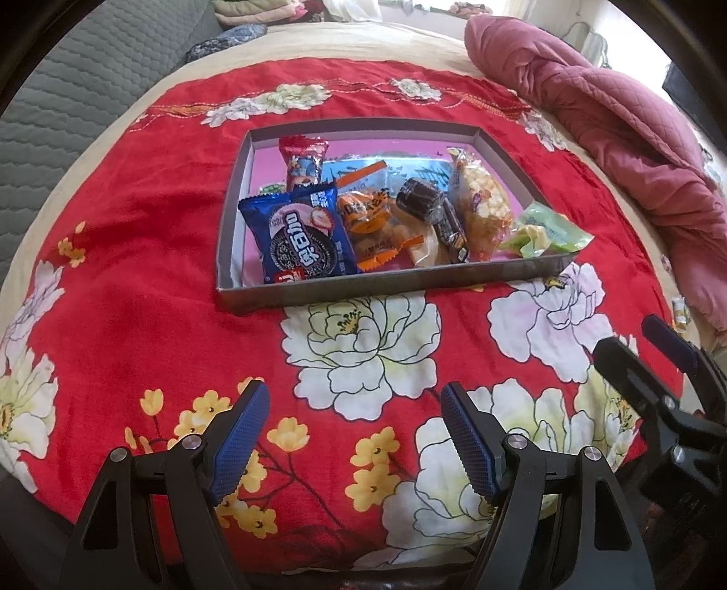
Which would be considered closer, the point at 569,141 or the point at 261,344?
the point at 261,344

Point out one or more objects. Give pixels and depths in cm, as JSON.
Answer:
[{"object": "shallow grey box", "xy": [386, 286], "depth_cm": 18.2}, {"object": "yellow puffed-rice pack", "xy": [479, 204], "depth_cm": 19.1}, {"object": "green wrapper", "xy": [547, 229], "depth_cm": 21.6}, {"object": "red flowered cloth", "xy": [136, 272], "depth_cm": 19.1}, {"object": "blue cookie pack", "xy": [297, 238], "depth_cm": 16.3}, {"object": "orange packet", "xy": [368, 213], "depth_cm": 18.5}]

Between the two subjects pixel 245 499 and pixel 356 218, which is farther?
pixel 356 218

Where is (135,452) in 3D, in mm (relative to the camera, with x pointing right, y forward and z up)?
(-147, 124, -94)

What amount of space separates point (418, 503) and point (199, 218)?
0.278 meters

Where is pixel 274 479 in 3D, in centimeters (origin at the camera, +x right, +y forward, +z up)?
(-4.6, 12.9, -9.2)

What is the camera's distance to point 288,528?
0.377 feet

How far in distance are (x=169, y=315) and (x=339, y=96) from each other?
389 mm

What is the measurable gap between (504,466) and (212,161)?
355mm

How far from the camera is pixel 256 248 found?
206 mm

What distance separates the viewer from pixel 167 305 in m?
0.167

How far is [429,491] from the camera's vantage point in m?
0.133

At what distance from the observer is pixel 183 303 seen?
0.171 meters

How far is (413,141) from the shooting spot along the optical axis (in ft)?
0.995

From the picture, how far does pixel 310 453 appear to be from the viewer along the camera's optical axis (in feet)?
0.466

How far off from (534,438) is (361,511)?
12.4 cm

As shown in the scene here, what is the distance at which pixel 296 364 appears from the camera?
0.565 feet

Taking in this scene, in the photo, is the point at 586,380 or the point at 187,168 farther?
the point at 187,168
